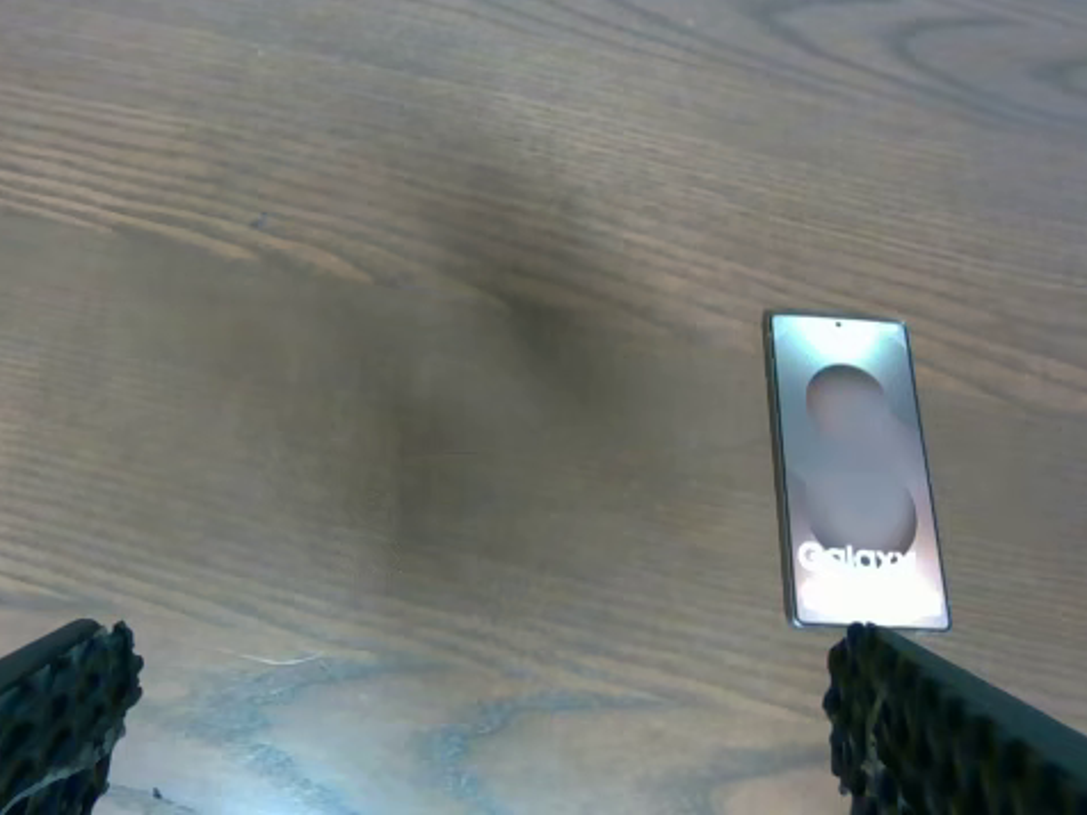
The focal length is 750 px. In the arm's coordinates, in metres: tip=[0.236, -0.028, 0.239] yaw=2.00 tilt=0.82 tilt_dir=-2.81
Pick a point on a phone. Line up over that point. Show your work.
Phone: pixel (855, 496)
Going straight down, the gripper lands at: (419, 681)
Gap right in the image ≈ 0.217 m
Gap up in the image ≈ 0.090 m
Image right, in the arm's axes = (cos(yaw), sin(yaw)) = (cos(2.00), sin(2.00)) = (-0.416, 0.909)
Image up, in the arm's axes = (-sin(yaw), cos(yaw)) = (-0.909, -0.416)
Move = gap right * image right + gap up * image up = 0.217 * (-0.416, 0.909) + 0.090 * (-0.909, -0.416) = (-0.172, 0.160) m
Goal = tip + move = (0.236, -0.028) + (-0.172, 0.160) = (0.064, 0.132) m
Distance to move = sqrt((-0.172)^2 + 0.160^2) = 0.235 m
Lined up to begin with (within 0.02 m)? 0.235 >= 0.02, so no
